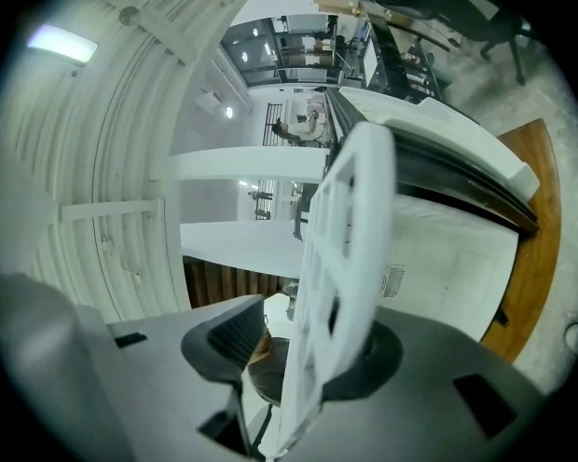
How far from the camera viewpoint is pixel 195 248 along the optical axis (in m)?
1.491

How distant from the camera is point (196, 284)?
1799mm

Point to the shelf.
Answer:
(350, 225)

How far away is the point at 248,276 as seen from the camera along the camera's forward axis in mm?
2591

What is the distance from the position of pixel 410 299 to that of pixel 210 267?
92.83 inches

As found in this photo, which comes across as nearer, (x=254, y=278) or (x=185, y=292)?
(x=185, y=292)

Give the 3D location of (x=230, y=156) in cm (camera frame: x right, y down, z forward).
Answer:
(-44.4, -57.2, 95.5)

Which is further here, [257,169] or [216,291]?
[216,291]

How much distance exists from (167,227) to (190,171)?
0.697 meters

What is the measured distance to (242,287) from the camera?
2456mm

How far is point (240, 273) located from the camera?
7.944ft

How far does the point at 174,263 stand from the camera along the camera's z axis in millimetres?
1385

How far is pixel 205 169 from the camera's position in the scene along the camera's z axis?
101.1 cm

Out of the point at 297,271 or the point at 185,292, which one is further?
the point at 185,292

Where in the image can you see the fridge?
(439,253)

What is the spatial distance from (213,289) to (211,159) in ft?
6.616

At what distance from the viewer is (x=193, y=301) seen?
6.027 feet

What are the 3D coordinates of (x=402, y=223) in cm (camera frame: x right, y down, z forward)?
(29.5, -2.0, 31.1)

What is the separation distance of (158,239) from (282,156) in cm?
154.1
